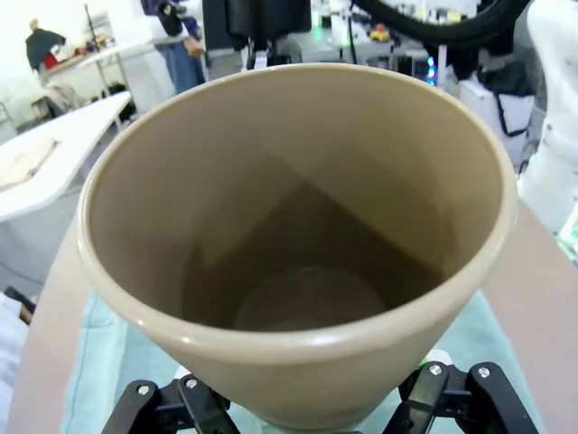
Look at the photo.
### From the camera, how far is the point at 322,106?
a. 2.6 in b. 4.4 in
b.

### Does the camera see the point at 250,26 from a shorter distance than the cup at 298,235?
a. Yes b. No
b.

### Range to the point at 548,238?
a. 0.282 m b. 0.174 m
a.

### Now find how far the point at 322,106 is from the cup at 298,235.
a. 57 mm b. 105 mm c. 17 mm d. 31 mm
a.

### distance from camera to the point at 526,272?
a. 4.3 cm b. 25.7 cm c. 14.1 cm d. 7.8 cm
b.

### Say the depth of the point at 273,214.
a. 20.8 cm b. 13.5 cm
b.

